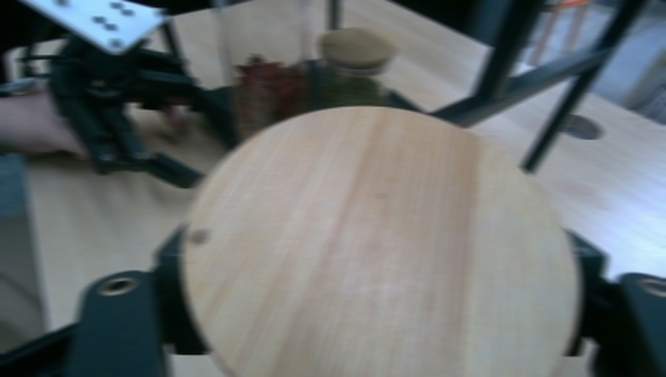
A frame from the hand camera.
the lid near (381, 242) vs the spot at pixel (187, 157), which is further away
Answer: spot at pixel (187, 157)
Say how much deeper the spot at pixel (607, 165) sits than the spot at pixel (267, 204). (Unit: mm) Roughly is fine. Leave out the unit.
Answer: 269
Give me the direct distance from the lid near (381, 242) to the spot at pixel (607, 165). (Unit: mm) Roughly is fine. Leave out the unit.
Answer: 386
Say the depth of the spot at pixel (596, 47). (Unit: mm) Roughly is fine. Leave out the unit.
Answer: 205
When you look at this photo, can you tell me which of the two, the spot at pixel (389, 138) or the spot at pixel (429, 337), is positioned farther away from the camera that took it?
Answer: spot at pixel (389, 138)
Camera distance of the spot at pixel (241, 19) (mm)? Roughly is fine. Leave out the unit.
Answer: 218
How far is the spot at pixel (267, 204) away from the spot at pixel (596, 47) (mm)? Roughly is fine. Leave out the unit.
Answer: 234
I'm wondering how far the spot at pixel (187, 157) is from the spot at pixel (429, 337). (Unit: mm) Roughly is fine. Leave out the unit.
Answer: 325
